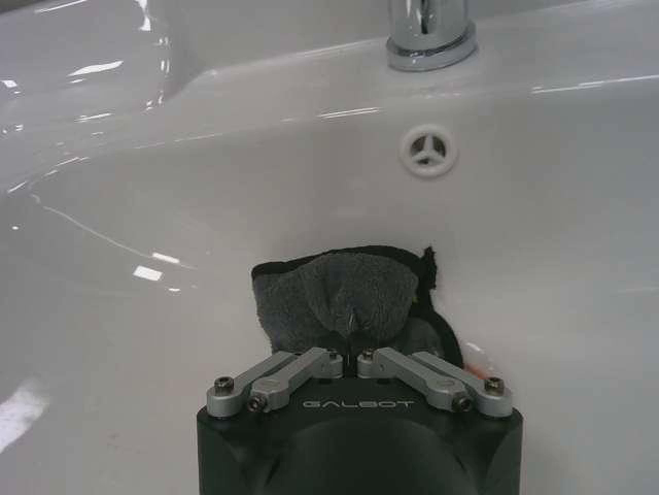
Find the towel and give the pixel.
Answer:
(340, 293)

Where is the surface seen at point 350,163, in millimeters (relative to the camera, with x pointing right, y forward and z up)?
(15, 231, 49)

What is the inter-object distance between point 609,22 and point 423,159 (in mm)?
121

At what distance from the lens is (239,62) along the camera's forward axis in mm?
301

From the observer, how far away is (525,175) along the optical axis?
0.670 feet

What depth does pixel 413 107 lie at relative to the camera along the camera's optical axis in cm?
21.8

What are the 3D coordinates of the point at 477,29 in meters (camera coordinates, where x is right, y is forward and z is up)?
(0.091, 0.237, 0.131)

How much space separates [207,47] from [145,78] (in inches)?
2.07

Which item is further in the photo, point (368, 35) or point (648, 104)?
point (368, 35)

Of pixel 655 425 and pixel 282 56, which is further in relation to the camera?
pixel 282 56

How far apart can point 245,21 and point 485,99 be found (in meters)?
0.19

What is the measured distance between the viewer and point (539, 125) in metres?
0.20

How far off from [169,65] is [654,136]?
31.1 centimetres

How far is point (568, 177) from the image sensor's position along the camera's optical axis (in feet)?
0.65

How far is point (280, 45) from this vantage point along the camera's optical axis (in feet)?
0.96

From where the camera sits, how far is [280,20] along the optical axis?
0.29 metres

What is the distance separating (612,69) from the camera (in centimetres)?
18.7
